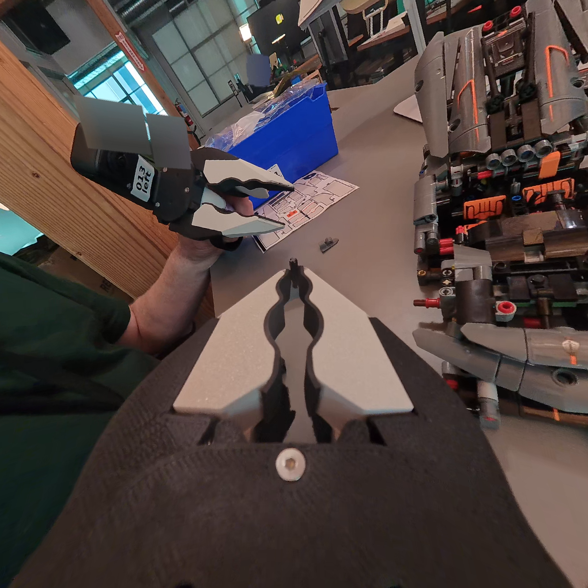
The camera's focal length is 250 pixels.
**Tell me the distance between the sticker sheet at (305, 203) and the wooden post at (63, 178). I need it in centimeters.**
About 48.9 centimeters.

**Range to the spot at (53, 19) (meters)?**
About 3.792 meters.

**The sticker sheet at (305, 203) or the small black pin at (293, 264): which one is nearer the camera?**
The small black pin.

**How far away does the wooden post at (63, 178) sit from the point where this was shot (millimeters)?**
About 484 millimeters.

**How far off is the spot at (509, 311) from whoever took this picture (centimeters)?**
About 11.6 centimeters.

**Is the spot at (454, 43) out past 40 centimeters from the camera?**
No.

